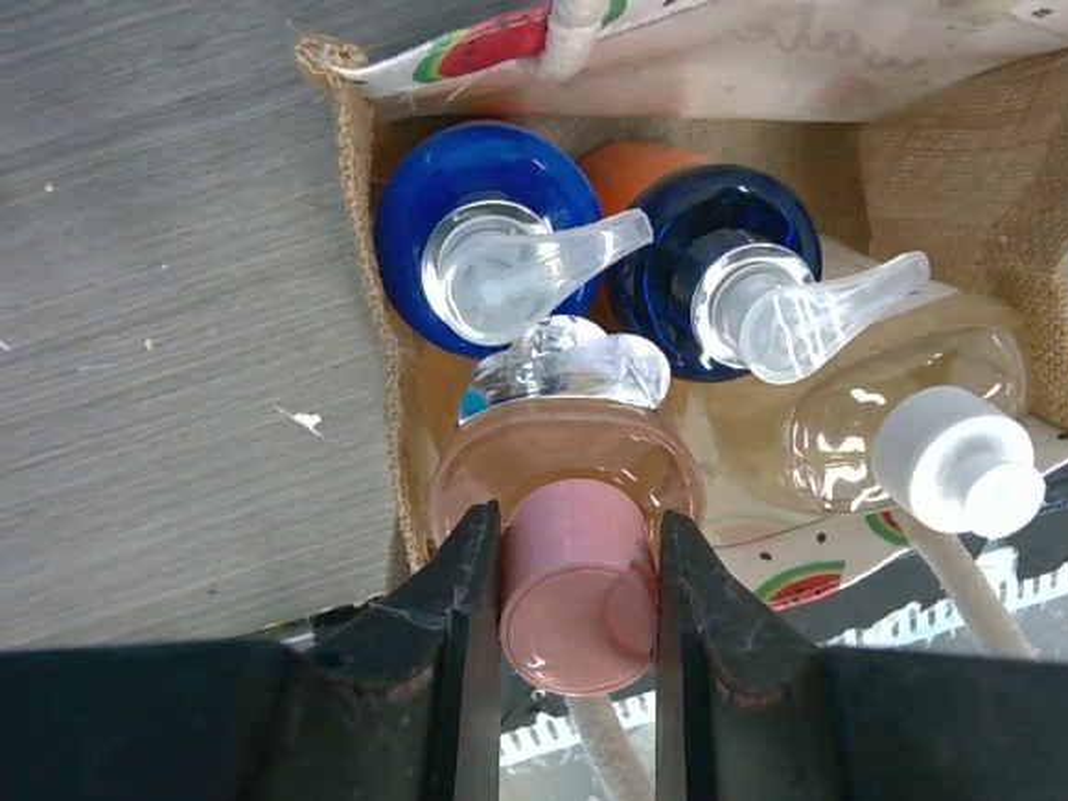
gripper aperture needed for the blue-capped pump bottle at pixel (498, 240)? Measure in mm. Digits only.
52
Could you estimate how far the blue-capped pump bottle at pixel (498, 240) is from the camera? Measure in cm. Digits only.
12.9
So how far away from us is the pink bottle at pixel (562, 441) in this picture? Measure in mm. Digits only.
155
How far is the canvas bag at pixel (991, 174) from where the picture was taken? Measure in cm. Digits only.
21.5
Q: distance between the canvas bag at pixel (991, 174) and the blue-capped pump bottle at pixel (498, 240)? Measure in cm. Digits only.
16.8
